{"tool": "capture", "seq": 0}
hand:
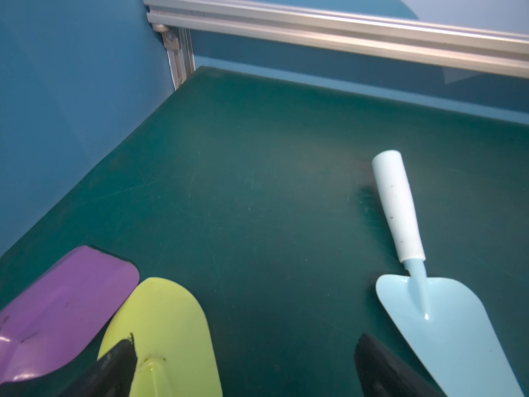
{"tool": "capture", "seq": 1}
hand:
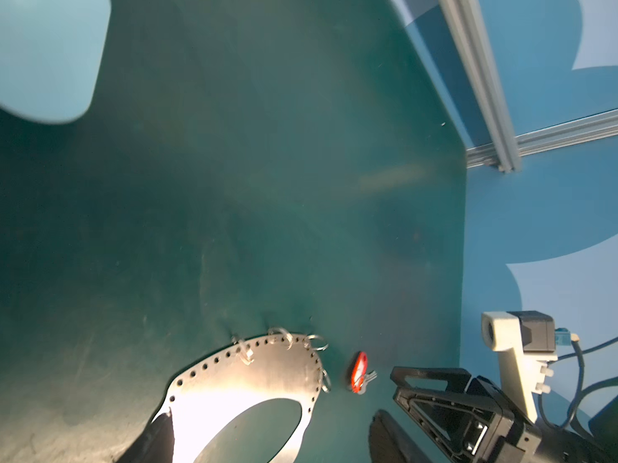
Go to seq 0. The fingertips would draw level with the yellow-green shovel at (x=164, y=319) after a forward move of 1.8 inches.
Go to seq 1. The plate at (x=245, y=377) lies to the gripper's left.
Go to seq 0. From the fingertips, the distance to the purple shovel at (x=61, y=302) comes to 5.5 inches.
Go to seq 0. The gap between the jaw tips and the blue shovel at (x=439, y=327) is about 5.8 inches.
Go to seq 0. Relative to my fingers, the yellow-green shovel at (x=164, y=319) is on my left.
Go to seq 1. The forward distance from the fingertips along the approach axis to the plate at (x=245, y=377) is 3.8 inches.
